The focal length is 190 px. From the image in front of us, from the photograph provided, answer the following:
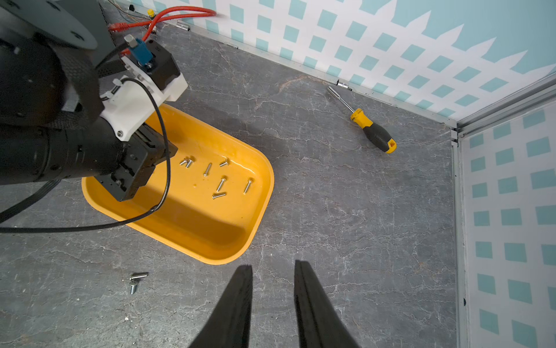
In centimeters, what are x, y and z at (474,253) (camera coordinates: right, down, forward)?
(44.0, 17.5, 42.6)

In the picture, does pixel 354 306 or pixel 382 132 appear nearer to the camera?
pixel 354 306

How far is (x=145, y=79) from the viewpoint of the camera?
0.633 ft

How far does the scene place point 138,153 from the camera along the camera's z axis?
0.668ft

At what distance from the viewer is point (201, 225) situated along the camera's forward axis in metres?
0.325

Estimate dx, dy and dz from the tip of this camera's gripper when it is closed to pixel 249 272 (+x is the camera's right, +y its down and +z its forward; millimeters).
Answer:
(-12, -6, -5)

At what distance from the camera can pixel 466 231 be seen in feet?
1.484

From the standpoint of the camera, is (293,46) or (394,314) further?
(293,46)

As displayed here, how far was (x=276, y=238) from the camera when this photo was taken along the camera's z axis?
0.342 m

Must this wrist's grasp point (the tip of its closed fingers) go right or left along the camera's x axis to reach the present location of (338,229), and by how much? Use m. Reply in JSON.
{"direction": "right", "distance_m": 0.121}

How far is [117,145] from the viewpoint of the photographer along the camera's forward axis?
0.657 feet

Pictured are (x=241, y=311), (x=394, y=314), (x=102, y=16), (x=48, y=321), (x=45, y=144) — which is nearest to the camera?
(x=241, y=311)

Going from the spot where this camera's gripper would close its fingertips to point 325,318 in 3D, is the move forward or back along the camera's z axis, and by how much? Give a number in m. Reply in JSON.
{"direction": "back", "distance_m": 0.031}

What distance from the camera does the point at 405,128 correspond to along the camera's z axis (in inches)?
17.87

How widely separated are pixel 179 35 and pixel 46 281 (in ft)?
1.512

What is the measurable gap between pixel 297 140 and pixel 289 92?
108 mm

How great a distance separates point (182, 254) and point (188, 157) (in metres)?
0.152

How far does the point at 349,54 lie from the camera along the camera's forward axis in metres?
0.435

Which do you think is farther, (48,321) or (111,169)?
(48,321)

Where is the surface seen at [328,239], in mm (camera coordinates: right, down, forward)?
(100, 121, 356)

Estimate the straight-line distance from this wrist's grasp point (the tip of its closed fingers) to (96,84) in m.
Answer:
0.163

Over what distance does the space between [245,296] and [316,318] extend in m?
0.030

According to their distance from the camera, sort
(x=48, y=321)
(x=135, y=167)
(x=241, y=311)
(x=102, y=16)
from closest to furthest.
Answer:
(x=241, y=311), (x=135, y=167), (x=48, y=321), (x=102, y=16)

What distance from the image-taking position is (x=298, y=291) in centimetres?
8.0

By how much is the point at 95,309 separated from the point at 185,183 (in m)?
0.200

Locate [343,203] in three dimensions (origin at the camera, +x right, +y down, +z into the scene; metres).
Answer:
(0.136, 0.064, 0.379)

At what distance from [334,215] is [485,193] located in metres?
0.367
